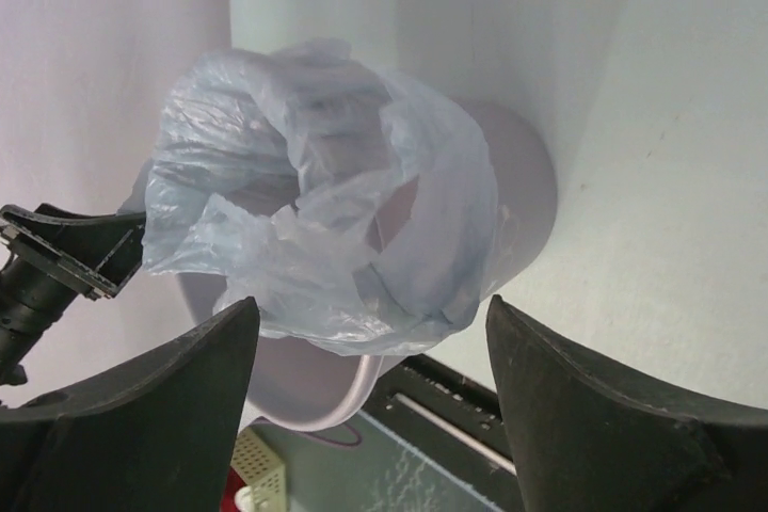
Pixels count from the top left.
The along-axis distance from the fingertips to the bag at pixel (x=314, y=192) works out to 83 millimetres.
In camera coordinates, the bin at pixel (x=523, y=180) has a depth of 412 millimetres.
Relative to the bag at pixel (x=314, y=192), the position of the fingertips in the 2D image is lower.
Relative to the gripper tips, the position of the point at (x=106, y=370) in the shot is lower.
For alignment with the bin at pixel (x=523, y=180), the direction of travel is right.
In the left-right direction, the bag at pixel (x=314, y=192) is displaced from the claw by 28 millimetres to the left.
